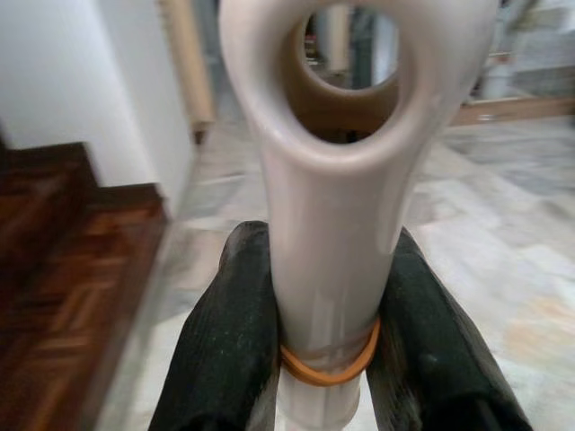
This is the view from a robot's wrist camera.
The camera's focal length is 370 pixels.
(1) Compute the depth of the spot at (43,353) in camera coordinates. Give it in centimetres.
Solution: Depth: 76.5 cm.
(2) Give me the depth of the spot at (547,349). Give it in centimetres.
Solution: The depth is 79.7 cm.
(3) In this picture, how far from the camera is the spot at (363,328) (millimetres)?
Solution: It's 65 mm away.
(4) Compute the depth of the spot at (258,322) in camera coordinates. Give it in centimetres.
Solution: 6.1 cm or so.
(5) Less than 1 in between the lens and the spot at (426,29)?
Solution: no
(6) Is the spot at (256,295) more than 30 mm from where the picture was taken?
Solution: yes
